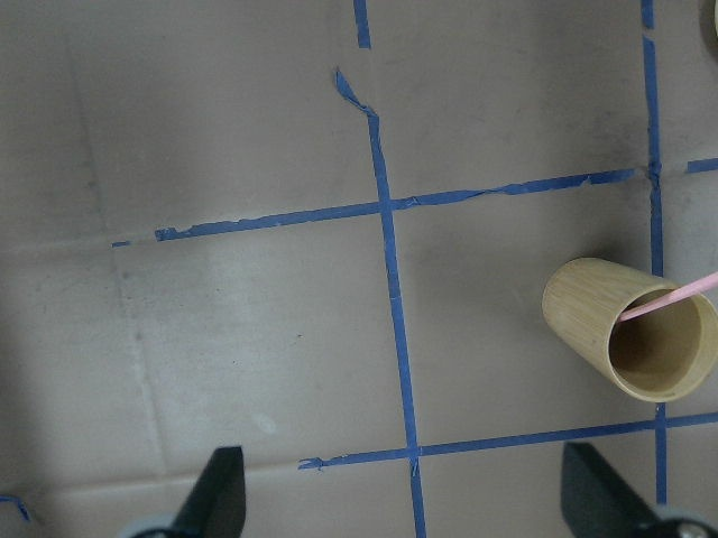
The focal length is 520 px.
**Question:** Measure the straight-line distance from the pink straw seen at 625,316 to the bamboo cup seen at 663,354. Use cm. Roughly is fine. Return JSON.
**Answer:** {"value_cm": 4}

